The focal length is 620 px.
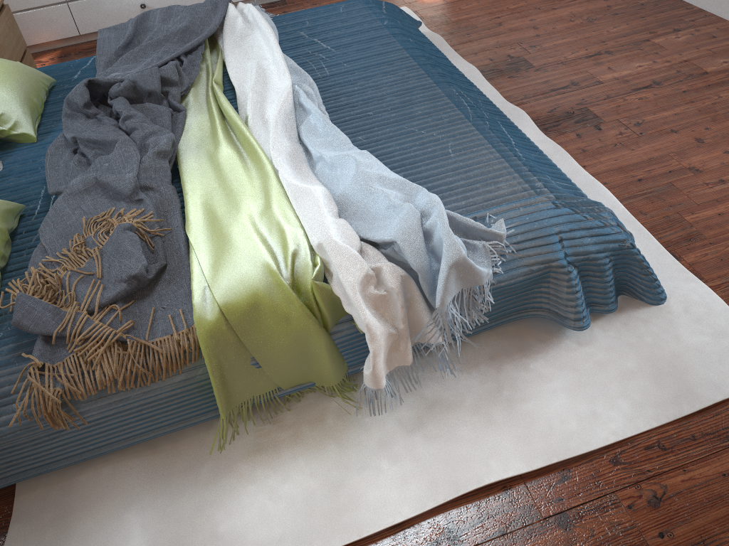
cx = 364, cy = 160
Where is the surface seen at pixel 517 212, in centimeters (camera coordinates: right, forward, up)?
(39, 157, -13)

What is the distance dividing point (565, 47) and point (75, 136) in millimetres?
2174

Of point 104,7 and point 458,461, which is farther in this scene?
point 104,7

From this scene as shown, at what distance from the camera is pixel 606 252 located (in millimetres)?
1556

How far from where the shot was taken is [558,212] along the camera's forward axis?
1.58 meters

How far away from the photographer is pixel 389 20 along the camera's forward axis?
2.71m

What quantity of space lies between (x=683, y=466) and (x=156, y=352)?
3.76 feet

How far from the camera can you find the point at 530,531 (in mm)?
1233

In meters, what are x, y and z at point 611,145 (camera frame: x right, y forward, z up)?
(0.90, 2.26, 0.05)

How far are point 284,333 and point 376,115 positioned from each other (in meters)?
0.87

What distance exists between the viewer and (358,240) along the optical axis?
57.1 inches

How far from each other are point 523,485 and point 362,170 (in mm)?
808

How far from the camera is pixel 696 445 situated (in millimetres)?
1335

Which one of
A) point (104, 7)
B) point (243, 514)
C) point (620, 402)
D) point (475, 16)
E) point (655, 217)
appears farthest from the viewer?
point (104, 7)

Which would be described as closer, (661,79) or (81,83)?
(81,83)

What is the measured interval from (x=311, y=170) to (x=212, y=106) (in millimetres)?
487

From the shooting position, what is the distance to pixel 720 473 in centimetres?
128

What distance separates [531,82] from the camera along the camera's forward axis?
8.89ft

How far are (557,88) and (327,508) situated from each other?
6.29ft

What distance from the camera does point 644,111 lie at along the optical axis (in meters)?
2.42

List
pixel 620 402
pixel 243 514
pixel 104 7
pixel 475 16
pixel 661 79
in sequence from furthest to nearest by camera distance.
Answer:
pixel 104 7 → pixel 475 16 → pixel 661 79 → pixel 620 402 → pixel 243 514

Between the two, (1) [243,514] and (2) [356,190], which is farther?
(2) [356,190]

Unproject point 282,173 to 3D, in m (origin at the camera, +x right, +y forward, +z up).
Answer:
(-0.22, 1.66, -0.03)
